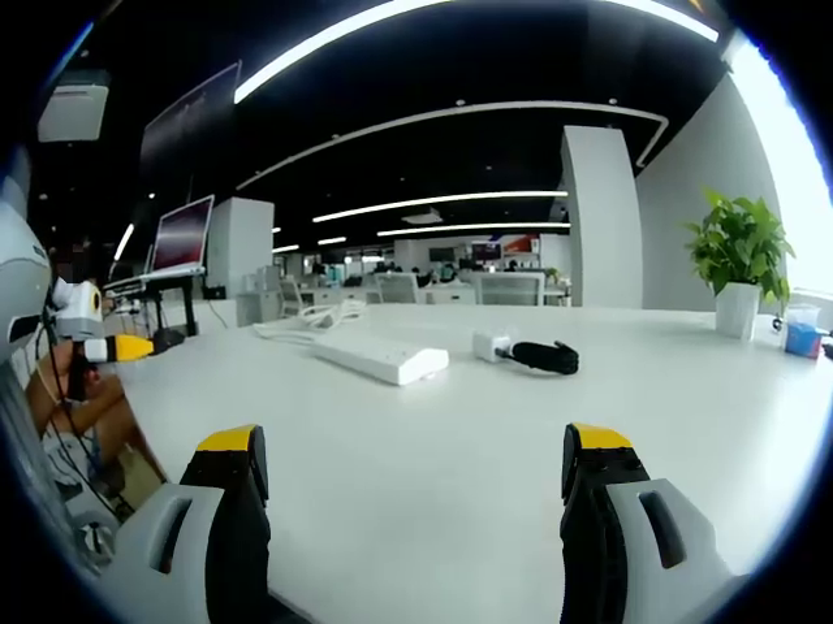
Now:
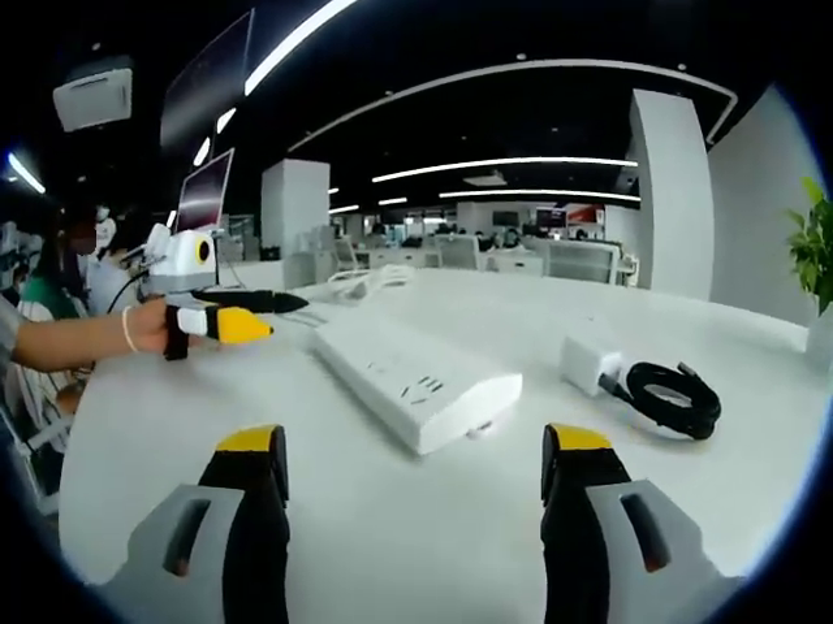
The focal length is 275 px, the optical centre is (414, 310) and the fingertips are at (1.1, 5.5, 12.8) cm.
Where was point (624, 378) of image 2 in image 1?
[511, 349]
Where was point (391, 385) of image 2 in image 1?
[377, 359]
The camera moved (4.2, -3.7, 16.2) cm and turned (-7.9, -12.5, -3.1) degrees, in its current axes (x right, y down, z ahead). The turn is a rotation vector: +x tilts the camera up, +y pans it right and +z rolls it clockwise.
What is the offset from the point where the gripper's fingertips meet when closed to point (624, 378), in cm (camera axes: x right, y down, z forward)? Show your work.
In image 1: (511, 349)
Lens distortion: too large to triangulate
Depth ≈ 17.4 cm
Right of the camera ≈ 17.3 cm
Down from the camera ≈ 5.7 cm
From the fingertips = (right, down, depth) - fingertips = (17.3, 5.7, 17.4) - (1.1, 5.5, 12.8) = (16.2, 0.2, 4.6) cm
Between the fingers? no
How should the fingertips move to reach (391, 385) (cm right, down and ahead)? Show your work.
In image 1: (377, 359)
Lens distortion: small
With the camera's turn undone = (377, 359) rotated by (7.9, 12.5, 3.1) degrees = (436, 320)
Shift in y = 320 - 385 = -65 px
Pixels from centre = 320 - 310 = 10 px
Depth = (focal length × move down - pixels from centre × move ahead) / shift = (275 × (-3.7) - 10 × 16.2) / (-65) = (-1017.5 - 162) / (-65) = -1179.5 / (-65) = 18.1 cm
Right of the camera ≈ -1.6 cm
Down from the camera ≈ 5.1 cm
From the fingertips = (right, down, depth) - fingertips = (-1.6, 5.1, 18.1) - (1.1, 5.5, 12.8) = (-2.7, -0.4, 5.3) cm
Between the fingers? no
